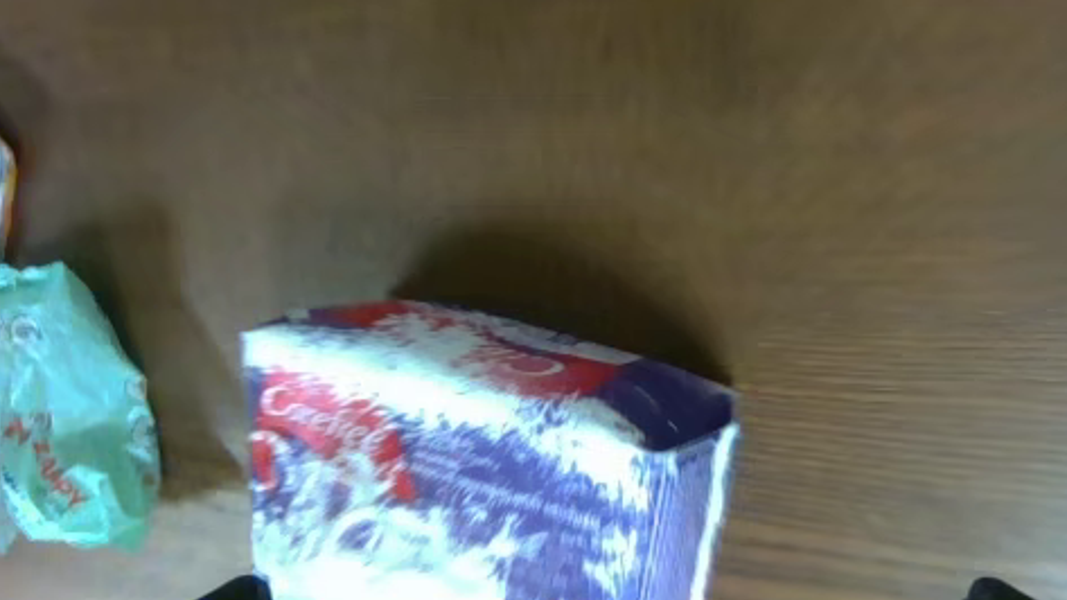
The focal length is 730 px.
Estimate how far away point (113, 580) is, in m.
0.339
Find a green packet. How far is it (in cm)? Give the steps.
Pixel: (59, 389)
Edge pixels: (44, 267), (78, 545)
Size in the image = √((78 - 44)² + (545 - 267)²) = 280 px
Real size ≈ 10.7 cm
Depth = focal length × real size / size in the image = 730 × 10.7 / 280 = 27.9 cm
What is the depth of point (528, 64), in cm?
20.2
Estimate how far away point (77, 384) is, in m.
0.273
